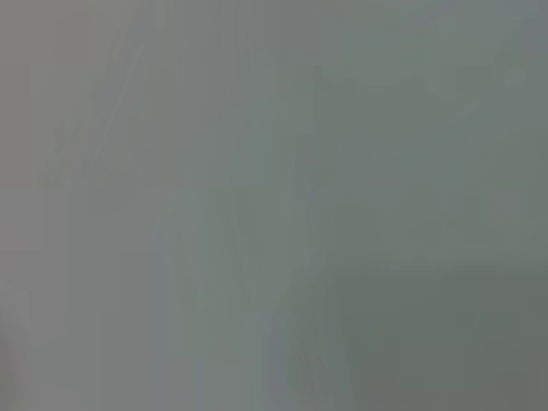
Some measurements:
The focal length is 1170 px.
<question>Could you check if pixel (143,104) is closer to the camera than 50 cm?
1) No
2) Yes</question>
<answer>2)</answer>
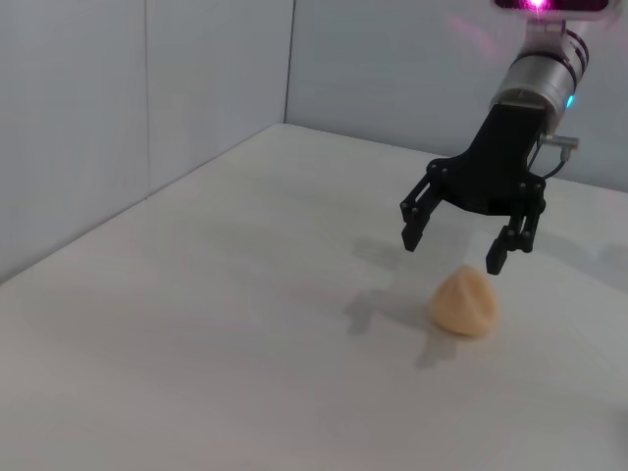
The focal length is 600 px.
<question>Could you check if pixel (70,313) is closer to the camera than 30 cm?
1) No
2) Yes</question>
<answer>1)</answer>
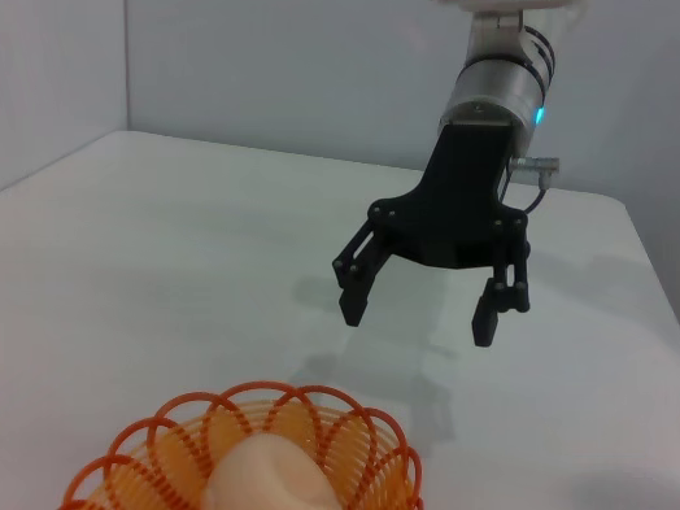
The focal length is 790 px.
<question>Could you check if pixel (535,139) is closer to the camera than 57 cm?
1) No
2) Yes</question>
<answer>1)</answer>
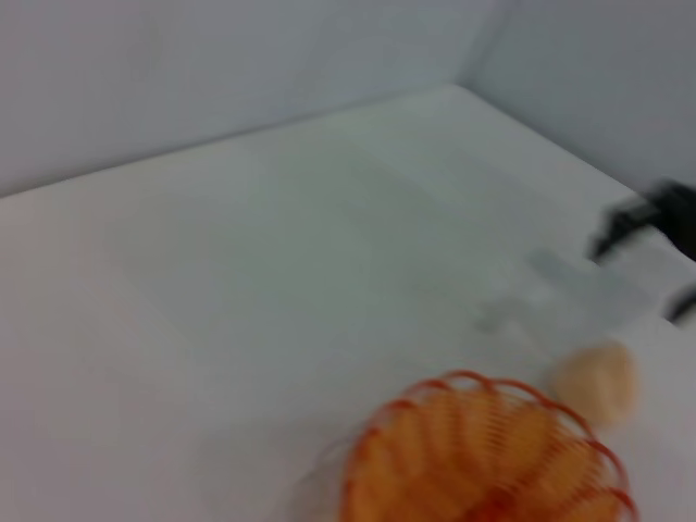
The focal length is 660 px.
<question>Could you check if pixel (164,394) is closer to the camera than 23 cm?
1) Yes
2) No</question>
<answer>2)</answer>
